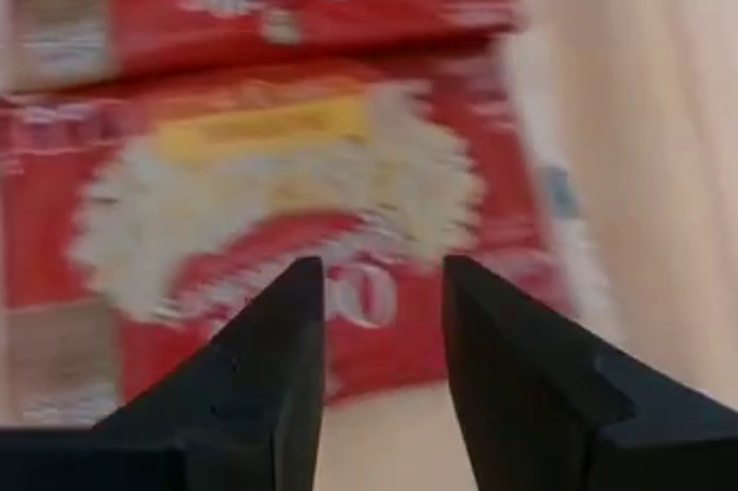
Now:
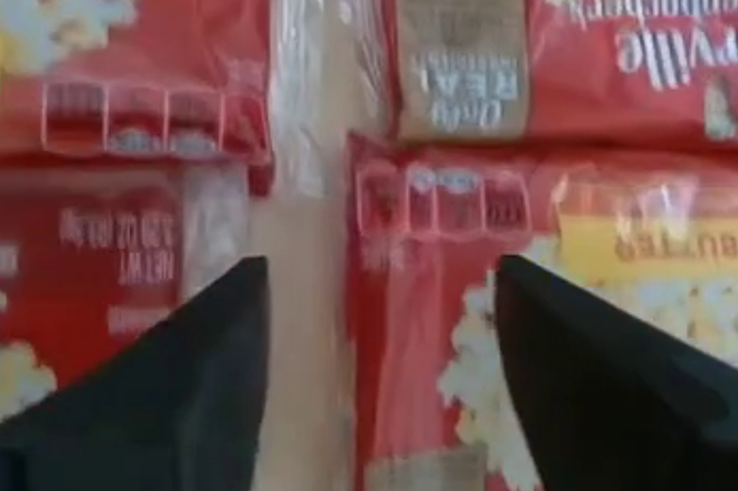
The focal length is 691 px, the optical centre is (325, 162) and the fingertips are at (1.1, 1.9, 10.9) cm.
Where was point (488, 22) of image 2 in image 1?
[84, 1]
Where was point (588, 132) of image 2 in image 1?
[168, 59]
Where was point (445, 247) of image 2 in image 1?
[66, 157]
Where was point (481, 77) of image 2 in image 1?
[77, 38]
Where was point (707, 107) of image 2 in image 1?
[272, 23]
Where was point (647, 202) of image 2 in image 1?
[235, 101]
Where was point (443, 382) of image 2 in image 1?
[66, 252]
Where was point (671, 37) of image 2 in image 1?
out of view
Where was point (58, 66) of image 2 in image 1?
out of view
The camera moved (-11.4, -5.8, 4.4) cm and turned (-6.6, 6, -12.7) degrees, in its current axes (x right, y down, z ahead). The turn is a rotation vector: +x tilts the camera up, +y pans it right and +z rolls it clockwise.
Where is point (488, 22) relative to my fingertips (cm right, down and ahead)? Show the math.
Same point in image 1: (84, 1)
Lens distortion: small
Corrected for the turn = (84, 1) rotated by (6.6, -6, 12.7) degrees = (43, -156)
Parallax in x = 43 - 488 = -445 px
Pixels from centre = 43 - 325 = -282 px
Depth = (focal length * move right - pixels from centre * move ahead) / parallax = (691 * (-11.4) - (-282) * 4.4) / (-445) = (-7877.4 - (-1240.8)) / (-445) = -6636.6 / (-445) = 14.9 cm
Right of the camera = (x - centre x) * depth / focal length = (488 - 325) * 14.9 / 691 = 3.5 cm
Down from the camera = (y - centre y) * depth / focal length = (22 - 162) * 14.9 / 691 = -3.0 cm
Offset = (right, down, depth) - fingertips = (3.5, -3.0, 14.9) - (1.1, 1.9, 10.9) = (2.4, -4.9, 4.0) cm
Between the fingers? no
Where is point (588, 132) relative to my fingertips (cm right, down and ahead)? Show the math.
Same point in image 1: (168, 59)
Lens distortion: small
Corrected for the turn = (168, 59) rotated by (6.6, -6, 12.7) degrees = (122, -70)
Parallax in x = 122 - 588 = -466 px
Pixels from centre = 122 - 325 = -203 px
Depth = (focal length * move right - pixels from centre * move ahead) / parallax = (691 * (-11.4) - (-203) * 4.4) / (-466) = (-7877.4 - (-893.2)) / (-466) = -6984.2 / (-466) = 15.0 cm
Right of the camera = (x - centre x) * depth / focal length = (588 - 325) * 15.0 / 691 = 5.7 cm
Down from the camera = (y - centre y) * depth / focal length = (132 - 162) * 15.0 / 691 = -0.7 cm
Offset = (right, down, depth) - fingertips = (5.7, -0.7, 15.0) - (1.1, 1.9, 10.9) = (4.6, -2.6, 4.1) cm
Between the fingers? no
